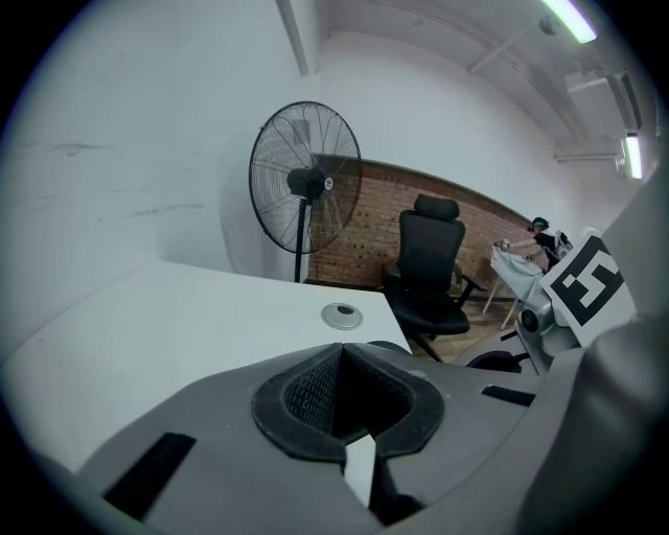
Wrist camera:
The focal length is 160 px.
Comparing how far the office chair at pixel (429, 265) and the spot at (453, 384) are from the camera, the farther is the office chair at pixel (429, 265).
Comparing how far the spot at (223, 163) and the spot at (304, 249) are from the camera, the farther is the spot at (304, 249).
Comparing how far the spot at (336, 122) and the spot at (364, 125) are from the camera, the farther is the spot at (364, 125).
